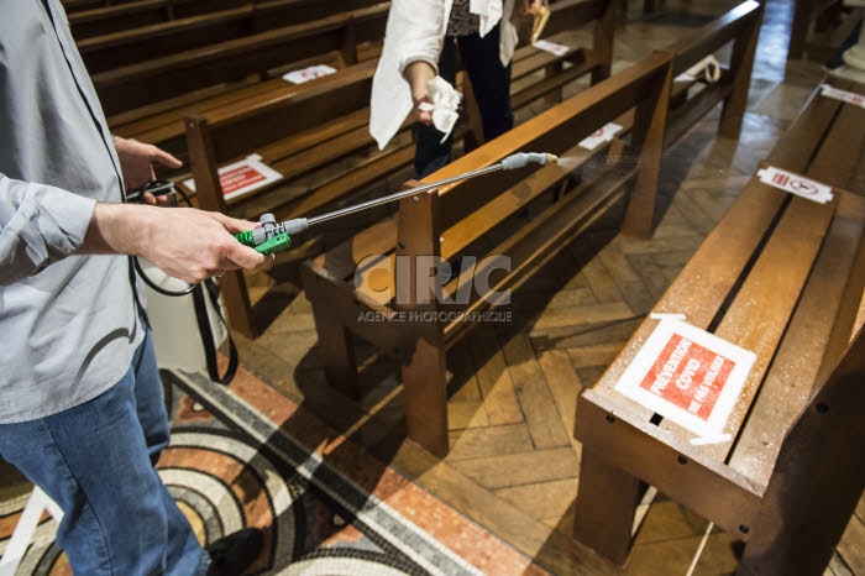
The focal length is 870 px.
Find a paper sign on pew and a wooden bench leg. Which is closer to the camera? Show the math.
Paper sign on pew: pixel (687, 376), depth ≈ 179.0 cm
Wooden bench leg: pixel (426, 394), depth ≈ 206.9 cm
Comparison: 179.0 < 206.9
Closer: paper sign on pew
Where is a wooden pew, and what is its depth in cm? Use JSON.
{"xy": [481, 224], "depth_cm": 225.2}
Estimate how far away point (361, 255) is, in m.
2.181
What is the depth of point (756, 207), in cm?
234.2
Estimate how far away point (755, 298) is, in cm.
199.4
